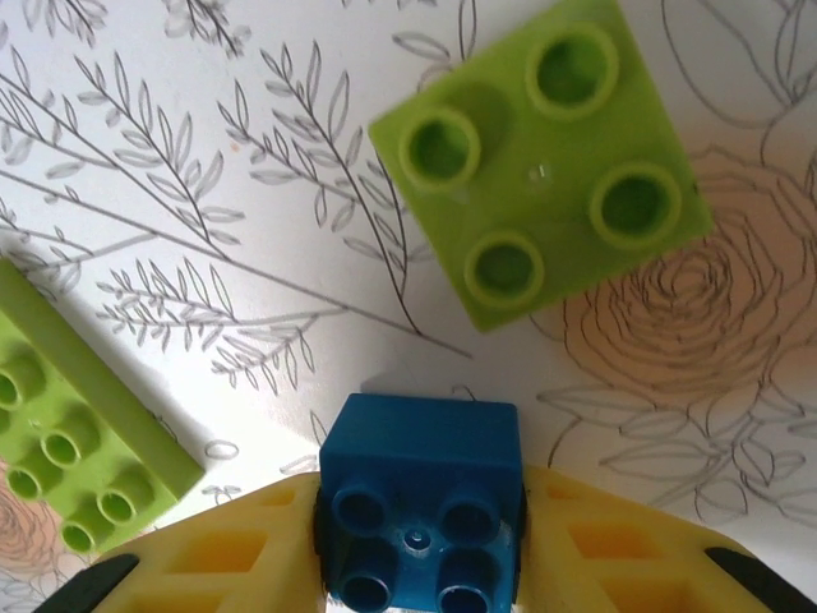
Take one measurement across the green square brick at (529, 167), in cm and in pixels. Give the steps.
True span: about 3.0 cm
Opposite edges: (418, 220), (662, 105)
Span in pixels = sqrt((662 - 418)^2 + (220 - 105)^2) = 270 px
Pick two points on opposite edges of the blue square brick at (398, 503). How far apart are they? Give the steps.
True span: about 3.2 cm
Opposite edges: (318, 503), (522, 503)
Span in pixels = 522 - 318 = 204 px
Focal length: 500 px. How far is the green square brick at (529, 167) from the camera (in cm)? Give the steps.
Depth = focal length * true span / span in pixels = 500 * 3.0 / 270 = 5.6 cm
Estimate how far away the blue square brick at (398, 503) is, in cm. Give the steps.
Depth = focal length * true span / span in pixels = 500 * 3.2 / 204 = 7.8 cm
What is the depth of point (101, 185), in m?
0.095
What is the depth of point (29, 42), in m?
0.089
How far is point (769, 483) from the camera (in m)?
0.086
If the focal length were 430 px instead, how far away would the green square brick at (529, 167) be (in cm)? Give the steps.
Depth = focal length * true span / span in pixels = 430 * 3.0 / 270 = 4.8 cm
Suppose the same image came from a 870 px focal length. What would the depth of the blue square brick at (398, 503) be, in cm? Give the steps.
Depth = focal length * true span / span in pixels = 870 * 3.2 / 204 = 13.6 cm
